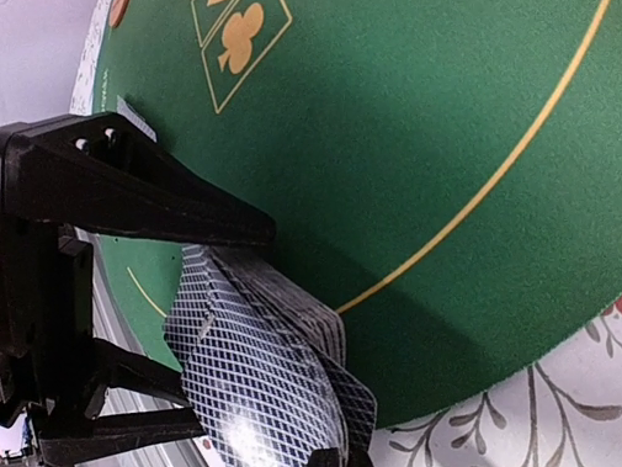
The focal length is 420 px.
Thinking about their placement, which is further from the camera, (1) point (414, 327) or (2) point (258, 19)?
(2) point (258, 19)

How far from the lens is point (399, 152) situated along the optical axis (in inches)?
4.16

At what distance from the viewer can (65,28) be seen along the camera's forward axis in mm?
482

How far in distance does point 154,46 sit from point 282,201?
177mm

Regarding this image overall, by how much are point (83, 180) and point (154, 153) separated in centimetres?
4.2

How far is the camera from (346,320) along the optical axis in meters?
0.12

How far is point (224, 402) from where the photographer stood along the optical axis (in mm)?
123

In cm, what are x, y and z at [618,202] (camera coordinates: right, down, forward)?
(5.9, -0.7, 6.6)

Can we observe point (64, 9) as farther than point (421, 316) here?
Yes

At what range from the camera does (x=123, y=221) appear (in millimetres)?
104

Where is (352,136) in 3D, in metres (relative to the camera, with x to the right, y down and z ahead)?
(0.012, -0.028, 0.118)

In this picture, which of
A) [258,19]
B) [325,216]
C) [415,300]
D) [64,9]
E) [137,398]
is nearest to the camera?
[415,300]

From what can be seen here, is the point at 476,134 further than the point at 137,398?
No

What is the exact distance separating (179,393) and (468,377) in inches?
4.83

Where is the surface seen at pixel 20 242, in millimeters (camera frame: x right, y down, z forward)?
(-85, 2, 103)

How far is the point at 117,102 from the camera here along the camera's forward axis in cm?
27.7

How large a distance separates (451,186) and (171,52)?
0.19 metres

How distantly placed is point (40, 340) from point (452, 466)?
14.2 cm

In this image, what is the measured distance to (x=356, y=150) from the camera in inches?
4.59

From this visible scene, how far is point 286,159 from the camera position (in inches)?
5.49

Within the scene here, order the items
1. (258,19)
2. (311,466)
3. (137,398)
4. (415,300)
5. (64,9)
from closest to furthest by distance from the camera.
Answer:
1. (311,466)
2. (415,300)
3. (258,19)
4. (137,398)
5. (64,9)

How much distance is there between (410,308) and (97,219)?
0.08m

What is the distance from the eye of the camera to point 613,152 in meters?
0.07
